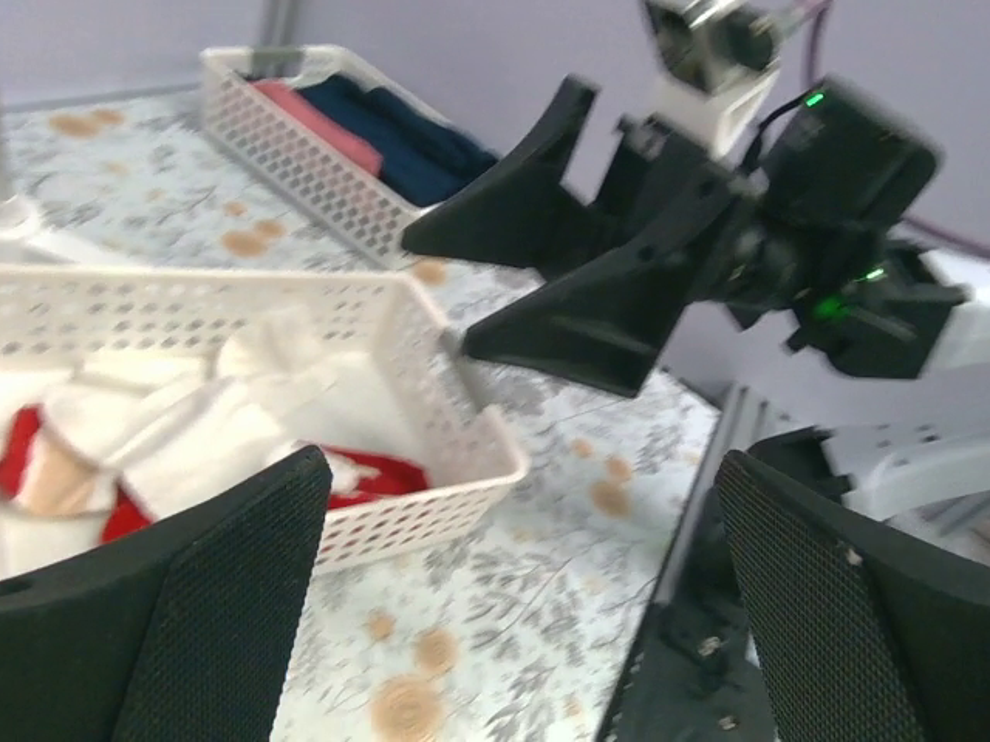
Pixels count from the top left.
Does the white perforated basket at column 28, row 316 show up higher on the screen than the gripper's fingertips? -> Yes.
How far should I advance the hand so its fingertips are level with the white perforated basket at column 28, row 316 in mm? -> Around 204 millimeters.
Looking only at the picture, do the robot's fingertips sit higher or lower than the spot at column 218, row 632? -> Higher.
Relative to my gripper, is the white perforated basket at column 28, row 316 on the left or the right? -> Left.
